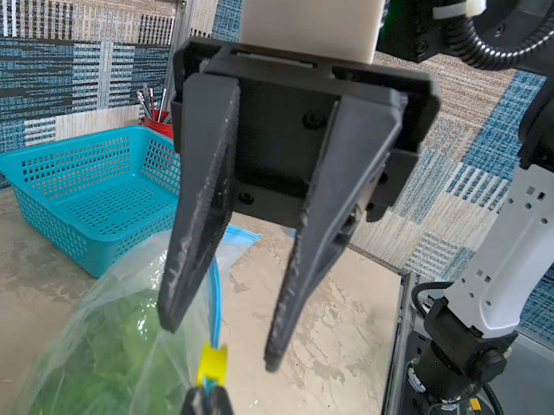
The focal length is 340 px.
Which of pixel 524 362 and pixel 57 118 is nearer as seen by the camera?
pixel 57 118

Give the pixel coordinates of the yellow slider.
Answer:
[211,360]

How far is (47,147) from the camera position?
519mm

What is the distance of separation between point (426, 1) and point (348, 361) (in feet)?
1.54

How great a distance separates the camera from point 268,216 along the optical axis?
0.519 feet

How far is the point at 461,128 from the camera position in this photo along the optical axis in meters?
0.72

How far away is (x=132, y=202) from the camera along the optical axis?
0.66m

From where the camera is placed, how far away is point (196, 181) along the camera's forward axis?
10.8 centimetres

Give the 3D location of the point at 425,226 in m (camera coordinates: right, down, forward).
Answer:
(0.302, 0.037, 0.804)

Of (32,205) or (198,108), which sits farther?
(32,205)

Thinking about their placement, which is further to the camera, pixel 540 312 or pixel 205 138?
pixel 540 312

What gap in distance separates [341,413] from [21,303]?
1.433ft

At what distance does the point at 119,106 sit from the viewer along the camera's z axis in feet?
2.54

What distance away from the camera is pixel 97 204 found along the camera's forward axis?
606 millimetres

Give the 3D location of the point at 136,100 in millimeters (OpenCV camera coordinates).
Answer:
(-360, -257, 820)

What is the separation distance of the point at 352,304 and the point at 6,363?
0.54 metres

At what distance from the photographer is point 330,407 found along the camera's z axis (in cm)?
46.9

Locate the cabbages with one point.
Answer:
(104, 388)

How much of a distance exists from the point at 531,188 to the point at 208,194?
40.8 cm
